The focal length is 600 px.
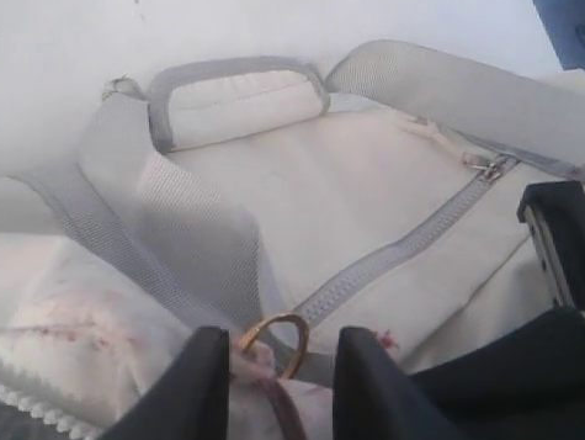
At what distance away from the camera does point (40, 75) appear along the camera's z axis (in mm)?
251

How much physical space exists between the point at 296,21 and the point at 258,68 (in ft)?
0.227

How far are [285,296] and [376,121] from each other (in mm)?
138

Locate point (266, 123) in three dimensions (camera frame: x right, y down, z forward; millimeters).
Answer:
(-13, -47, 297)

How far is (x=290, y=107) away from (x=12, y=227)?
0.151 metres

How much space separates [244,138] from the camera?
0.290 m

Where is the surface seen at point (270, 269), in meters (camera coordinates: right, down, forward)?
(-0.008, 0.018, 0.227)

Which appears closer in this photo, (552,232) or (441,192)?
(552,232)

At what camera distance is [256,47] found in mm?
327

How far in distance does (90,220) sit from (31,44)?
0.292ft

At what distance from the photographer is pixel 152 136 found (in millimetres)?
244

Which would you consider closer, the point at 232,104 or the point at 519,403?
the point at 519,403

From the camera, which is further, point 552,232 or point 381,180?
point 381,180

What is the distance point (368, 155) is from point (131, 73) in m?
0.125

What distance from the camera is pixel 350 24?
0.380 metres

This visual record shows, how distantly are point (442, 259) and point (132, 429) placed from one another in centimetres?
22.1

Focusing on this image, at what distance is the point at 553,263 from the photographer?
0.204 m

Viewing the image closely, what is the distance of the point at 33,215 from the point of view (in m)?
0.212

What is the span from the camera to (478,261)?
283mm

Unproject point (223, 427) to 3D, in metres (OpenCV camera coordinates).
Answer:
(-0.012, 0.036, 0.107)

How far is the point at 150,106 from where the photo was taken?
0.805 feet
